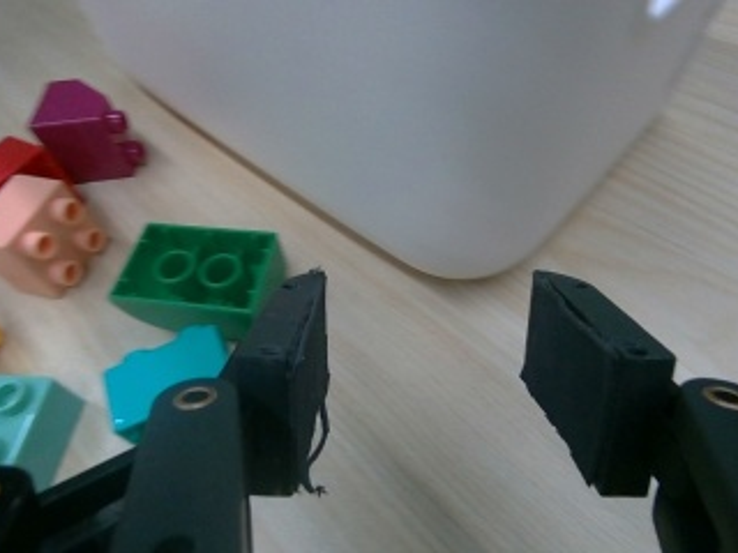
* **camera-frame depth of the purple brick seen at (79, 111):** 20.5 centimeters.
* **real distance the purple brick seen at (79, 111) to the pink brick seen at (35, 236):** 6.4 centimeters.
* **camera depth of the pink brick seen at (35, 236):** 17.0 centimeters.
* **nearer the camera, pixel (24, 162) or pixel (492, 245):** Pixel (492, 245).
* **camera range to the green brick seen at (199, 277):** 16.8 centimeters.
